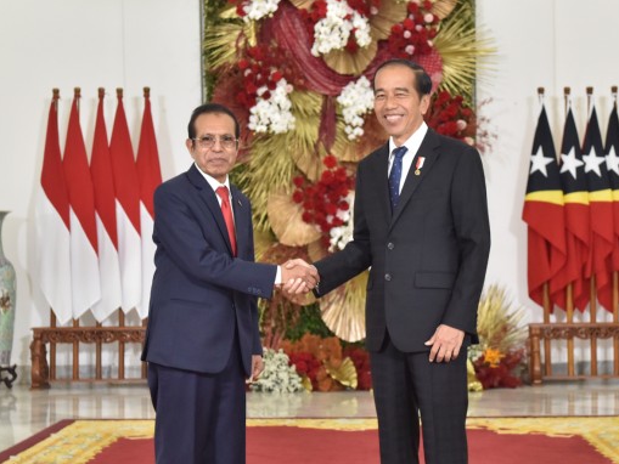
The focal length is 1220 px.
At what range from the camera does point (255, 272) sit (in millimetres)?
3790

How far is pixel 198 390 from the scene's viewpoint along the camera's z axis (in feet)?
12.6

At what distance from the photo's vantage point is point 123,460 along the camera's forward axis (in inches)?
250

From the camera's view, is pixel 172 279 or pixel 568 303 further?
pixel 568 303

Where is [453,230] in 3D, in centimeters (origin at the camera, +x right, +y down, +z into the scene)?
(44, -1, 375)

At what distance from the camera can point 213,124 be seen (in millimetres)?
3842

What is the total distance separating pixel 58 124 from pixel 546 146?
417cm

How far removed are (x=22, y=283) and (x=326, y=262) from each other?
6986mm

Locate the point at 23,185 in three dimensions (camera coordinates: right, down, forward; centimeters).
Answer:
(-247, -40, 1065)

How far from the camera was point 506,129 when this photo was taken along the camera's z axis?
10.4 m

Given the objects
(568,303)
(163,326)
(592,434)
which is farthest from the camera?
(568,303)

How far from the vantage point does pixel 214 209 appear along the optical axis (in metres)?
3.94

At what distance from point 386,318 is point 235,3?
6.88 meters

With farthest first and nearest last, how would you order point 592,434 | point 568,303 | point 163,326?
1. point 568,303
2. point 592,434
3. point 163,326

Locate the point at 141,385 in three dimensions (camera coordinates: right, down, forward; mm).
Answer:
(-1409, 1292, 10234)

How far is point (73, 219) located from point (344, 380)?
2629 mm

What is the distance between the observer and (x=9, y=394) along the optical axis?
9655mm

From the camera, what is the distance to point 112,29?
10.7 m

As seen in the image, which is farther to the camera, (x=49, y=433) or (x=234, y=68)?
(x=234, y=68)

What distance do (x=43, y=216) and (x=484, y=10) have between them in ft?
13.5

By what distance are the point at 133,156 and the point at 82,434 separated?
352 cm

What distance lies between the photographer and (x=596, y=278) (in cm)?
1003

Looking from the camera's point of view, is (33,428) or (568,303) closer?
(33,428)
